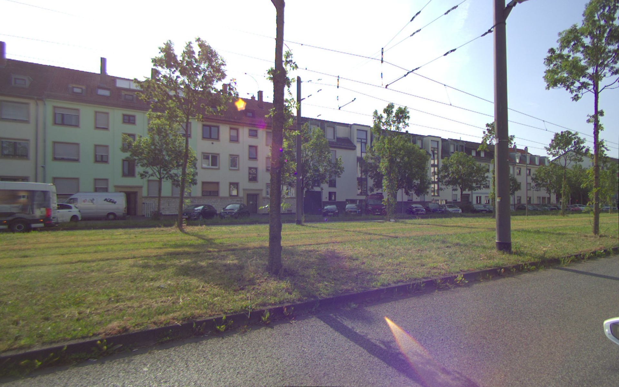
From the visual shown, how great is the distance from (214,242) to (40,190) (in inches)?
522

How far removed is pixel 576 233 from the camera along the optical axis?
11.7 metres

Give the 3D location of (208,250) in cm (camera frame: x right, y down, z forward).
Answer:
(-263, 132, 805)

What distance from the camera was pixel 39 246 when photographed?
28.0ft

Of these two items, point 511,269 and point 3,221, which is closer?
point 511,269

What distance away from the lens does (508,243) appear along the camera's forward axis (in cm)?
906

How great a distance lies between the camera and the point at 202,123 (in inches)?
1411

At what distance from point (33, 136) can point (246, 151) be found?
19493 mm

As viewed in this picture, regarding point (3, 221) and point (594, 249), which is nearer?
point (594, 249)

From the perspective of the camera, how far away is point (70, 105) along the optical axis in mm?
29531

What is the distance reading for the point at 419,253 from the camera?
7.29 m

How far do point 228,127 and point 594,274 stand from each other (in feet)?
117

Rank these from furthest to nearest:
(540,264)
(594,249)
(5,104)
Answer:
(5,104) → (594,249) → (540,264)

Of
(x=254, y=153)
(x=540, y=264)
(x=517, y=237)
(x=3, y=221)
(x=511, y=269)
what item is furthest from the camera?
(x=254, y=153)

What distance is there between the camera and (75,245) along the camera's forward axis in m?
8.92

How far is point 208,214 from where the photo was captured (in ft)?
81.3

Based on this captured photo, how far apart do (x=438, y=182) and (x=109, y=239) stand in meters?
54.2

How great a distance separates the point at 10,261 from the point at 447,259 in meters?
9.01

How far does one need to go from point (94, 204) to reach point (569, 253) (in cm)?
3233

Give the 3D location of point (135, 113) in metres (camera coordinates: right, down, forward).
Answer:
(-17.81, -8.00, 32.06)

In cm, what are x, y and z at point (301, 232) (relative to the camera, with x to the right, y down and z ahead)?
(-39, 135, 1211)

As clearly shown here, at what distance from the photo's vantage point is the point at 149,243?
9.35 metres

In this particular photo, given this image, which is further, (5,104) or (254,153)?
(254,153)
